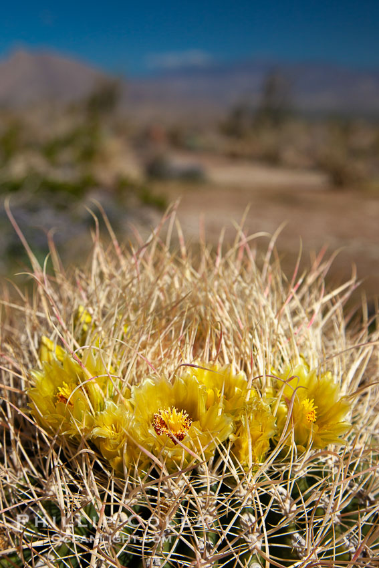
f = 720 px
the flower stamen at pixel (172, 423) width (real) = 2 centimeters.
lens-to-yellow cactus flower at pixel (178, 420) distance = 36 centimeters.
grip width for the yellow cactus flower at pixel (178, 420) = 5 centimeters.
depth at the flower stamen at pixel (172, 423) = 36 centimeters.
